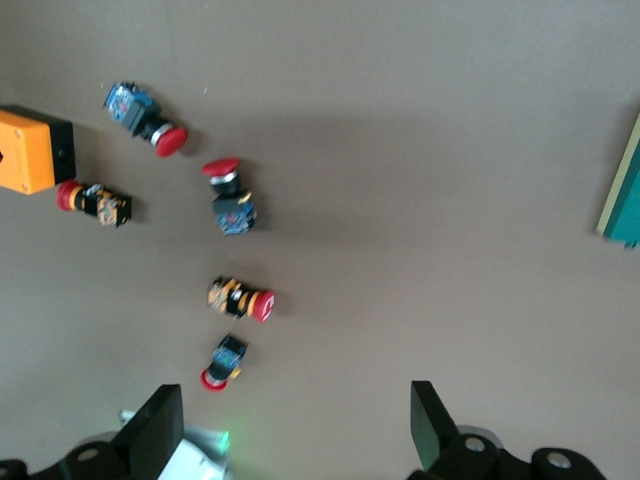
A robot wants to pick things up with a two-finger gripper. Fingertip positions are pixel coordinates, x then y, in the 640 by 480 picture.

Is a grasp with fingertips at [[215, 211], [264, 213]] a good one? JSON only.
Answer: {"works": true}

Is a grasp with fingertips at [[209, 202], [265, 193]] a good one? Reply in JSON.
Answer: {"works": true}

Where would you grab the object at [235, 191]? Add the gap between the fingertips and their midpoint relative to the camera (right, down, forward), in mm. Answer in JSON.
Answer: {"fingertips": [[211, 197], [261, 191]], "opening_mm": 61, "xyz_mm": [-96, -54, 426]}

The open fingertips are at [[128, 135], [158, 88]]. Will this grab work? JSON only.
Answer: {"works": true}

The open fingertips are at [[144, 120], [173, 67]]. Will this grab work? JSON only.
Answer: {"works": false, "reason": "finger_hits_object"}

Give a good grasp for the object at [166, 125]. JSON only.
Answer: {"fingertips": [[140, 141], [162, 96]]}

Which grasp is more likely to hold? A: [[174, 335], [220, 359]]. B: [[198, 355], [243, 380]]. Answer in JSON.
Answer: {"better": "B", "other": "finger_hits_object"}

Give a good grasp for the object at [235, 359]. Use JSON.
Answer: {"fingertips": [[210, 349], [242, 368]]}

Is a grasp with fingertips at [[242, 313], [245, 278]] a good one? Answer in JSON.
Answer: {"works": true}

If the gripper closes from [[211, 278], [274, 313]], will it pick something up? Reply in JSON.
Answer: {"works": true}

